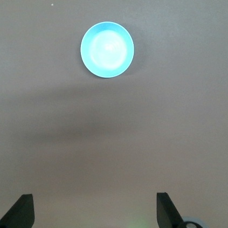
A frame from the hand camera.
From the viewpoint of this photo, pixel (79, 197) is 63 cm away.
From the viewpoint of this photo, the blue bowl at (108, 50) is 51 cm away.
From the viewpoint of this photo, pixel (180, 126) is 56 cm away.
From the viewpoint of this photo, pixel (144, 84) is 53 cm away.
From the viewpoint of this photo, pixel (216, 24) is 49 cm away.
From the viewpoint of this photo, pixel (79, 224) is 65 cm away.
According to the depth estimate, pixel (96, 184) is 61 cm from the camera.
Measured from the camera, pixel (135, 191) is 62 cm away.
